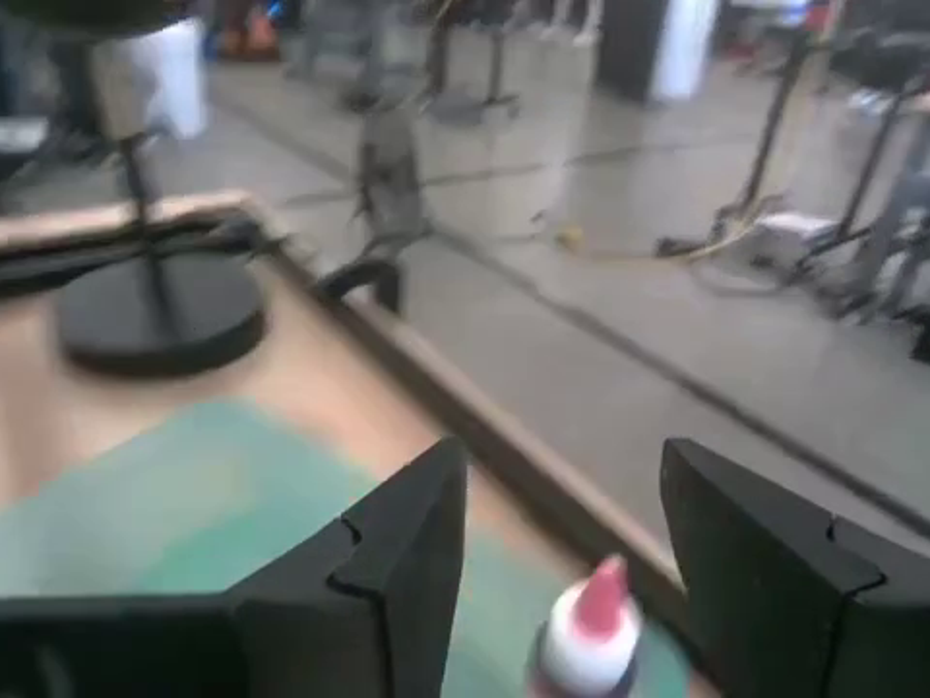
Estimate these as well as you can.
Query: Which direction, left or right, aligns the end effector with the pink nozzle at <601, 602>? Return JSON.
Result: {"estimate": "right"}
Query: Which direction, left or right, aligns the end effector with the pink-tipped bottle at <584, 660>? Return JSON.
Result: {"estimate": "right"}
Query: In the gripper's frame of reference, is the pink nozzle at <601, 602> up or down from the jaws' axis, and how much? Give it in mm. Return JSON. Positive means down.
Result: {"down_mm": 78}
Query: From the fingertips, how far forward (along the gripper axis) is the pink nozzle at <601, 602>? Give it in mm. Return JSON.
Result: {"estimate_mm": 52}
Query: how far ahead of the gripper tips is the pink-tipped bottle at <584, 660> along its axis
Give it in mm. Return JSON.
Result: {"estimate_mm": 46}
